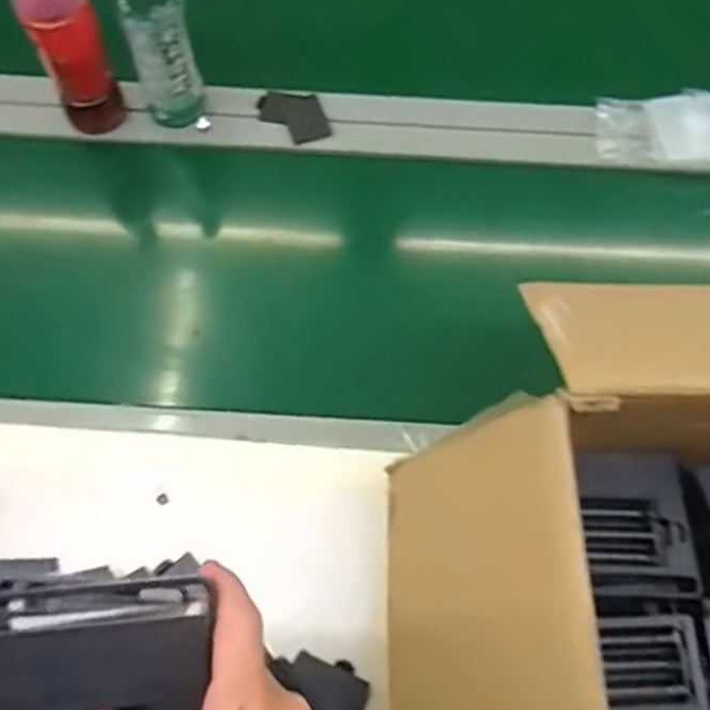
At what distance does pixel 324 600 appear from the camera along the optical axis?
66.3 centimetres

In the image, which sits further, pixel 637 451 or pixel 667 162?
pixel 667 162

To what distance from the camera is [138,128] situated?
808 millimetres

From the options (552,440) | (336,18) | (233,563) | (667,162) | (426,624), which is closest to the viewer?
(552,440)

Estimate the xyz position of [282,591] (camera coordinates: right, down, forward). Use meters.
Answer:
(-0.063, 0.205, 0.657)

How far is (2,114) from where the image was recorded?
32.68 inches

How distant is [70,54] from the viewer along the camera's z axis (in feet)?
2.442

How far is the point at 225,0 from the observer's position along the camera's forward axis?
117.8 centimetres

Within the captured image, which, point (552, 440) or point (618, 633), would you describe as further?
point (618, 633)

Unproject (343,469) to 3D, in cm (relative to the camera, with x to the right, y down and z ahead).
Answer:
(-1.0, 10.3, 67.8)

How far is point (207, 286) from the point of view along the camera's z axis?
8.451 feet

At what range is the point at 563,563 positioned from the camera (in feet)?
1.316

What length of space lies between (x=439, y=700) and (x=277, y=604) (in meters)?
0.228

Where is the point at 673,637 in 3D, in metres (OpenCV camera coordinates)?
(0.199, 0.175, 0.471)

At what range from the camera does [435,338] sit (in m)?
2.062

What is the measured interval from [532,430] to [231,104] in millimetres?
567

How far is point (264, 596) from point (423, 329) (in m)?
1.510

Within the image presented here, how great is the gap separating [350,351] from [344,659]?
64.06 inches

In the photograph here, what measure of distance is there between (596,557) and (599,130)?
49.4 centimetres

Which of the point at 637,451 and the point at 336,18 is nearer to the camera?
the point at 637,451

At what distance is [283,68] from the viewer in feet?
4.324

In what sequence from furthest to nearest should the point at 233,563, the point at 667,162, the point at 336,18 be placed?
the point at 336,18 → the point at 667,162 → the point at 233,563

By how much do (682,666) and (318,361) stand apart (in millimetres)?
1843
